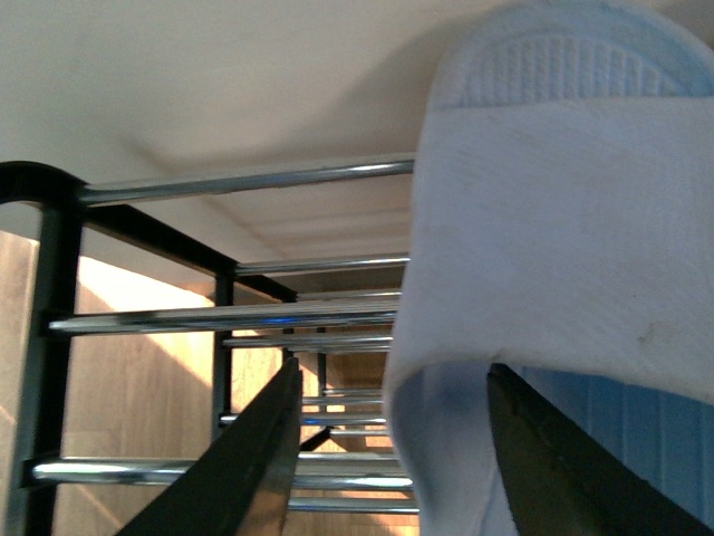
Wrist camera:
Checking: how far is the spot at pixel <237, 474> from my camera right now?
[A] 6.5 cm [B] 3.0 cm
A
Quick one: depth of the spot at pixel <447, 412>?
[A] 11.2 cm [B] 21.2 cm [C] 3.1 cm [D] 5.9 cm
A
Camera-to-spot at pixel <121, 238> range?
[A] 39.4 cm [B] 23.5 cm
B
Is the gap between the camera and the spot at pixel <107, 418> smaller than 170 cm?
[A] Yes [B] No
A
